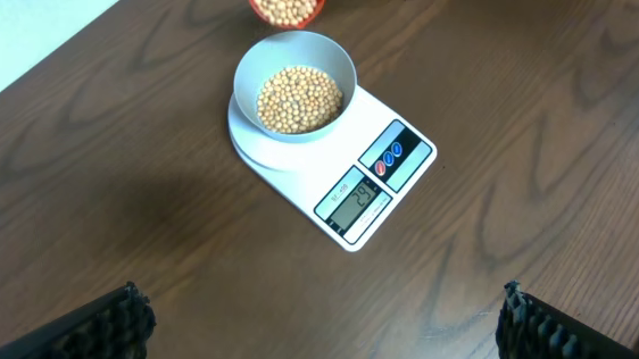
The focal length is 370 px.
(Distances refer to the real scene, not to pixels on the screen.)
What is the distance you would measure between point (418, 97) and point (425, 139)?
68mm

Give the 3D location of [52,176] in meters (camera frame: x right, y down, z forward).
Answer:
(-0.311, -0.003, 0.432)

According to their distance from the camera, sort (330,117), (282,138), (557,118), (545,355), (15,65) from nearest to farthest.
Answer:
(545,355), (282,138), (330,117), (557,118), (15,65)

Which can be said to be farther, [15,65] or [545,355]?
[15,65]

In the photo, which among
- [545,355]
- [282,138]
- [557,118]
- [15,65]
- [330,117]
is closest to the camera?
[545,355]

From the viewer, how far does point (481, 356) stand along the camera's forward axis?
35.3 centimetres

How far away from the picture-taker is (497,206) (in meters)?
0.401

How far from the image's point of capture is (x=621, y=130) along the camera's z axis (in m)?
0.427

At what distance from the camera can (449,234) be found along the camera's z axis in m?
0.393

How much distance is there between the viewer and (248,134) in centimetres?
39.4

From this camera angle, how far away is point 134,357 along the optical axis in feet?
0.295

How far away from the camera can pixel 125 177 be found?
0.428 metres

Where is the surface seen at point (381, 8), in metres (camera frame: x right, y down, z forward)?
(0.084, -0.232, 0.498)

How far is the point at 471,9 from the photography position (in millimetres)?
492

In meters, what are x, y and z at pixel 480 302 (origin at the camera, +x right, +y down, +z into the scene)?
(0.163, 0.125, 0.369)

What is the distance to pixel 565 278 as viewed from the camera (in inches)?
14.71

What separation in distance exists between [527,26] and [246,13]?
375 millimetres

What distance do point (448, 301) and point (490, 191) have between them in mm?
131

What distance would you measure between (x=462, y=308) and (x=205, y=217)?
28.7 cm

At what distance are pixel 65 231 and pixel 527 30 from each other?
61.4 centimetres

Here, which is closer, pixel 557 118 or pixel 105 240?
pixel 105 240

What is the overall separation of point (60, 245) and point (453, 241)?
16.73 inches

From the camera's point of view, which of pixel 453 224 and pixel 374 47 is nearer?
pixel 453 224
